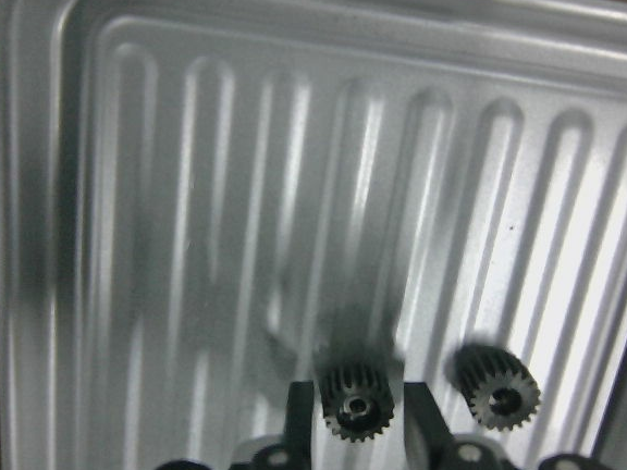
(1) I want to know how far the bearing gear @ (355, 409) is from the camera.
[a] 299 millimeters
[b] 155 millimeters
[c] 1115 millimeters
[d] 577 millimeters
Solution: [b]
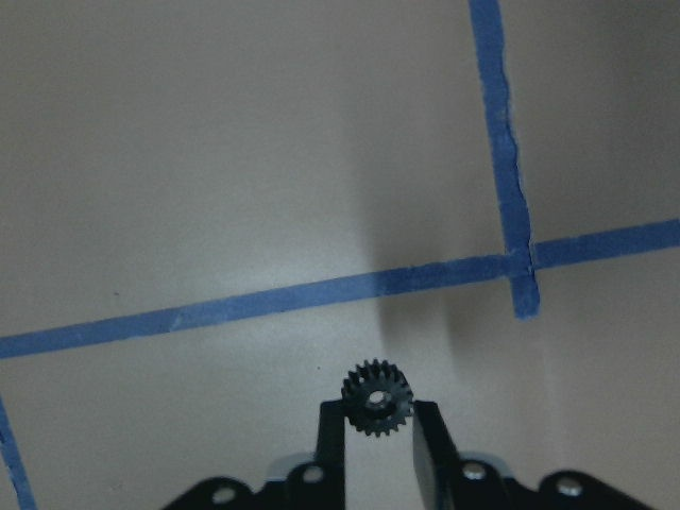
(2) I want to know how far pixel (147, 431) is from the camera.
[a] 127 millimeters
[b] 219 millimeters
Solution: [b]
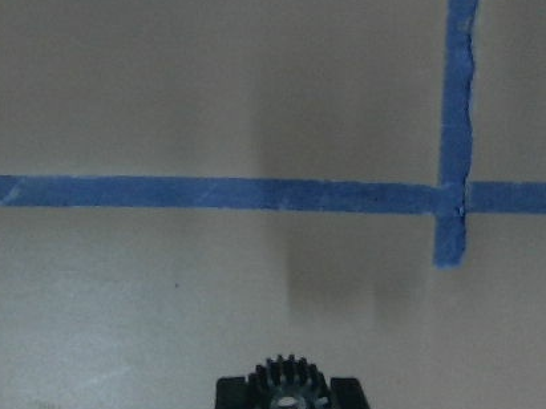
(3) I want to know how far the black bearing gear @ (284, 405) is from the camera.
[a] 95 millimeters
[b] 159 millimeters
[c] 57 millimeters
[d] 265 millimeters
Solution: [b]
